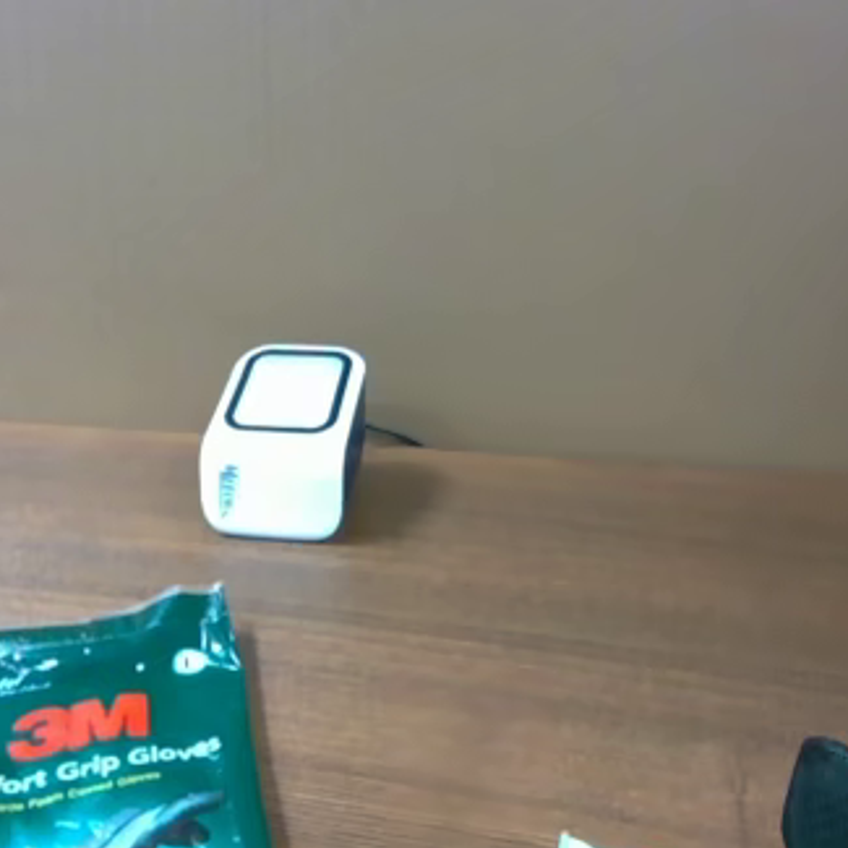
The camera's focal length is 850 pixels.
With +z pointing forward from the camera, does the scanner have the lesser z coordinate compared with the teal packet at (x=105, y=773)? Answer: No.
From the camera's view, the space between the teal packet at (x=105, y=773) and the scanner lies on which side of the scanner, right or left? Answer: Left.
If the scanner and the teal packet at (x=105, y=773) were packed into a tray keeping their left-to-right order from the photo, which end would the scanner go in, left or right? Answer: Right.
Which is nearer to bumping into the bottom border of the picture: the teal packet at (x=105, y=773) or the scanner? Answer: The teal packet.
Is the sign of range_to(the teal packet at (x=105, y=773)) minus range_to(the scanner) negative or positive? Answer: Negative.
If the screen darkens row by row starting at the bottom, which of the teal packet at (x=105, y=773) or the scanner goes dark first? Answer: The teal packet.
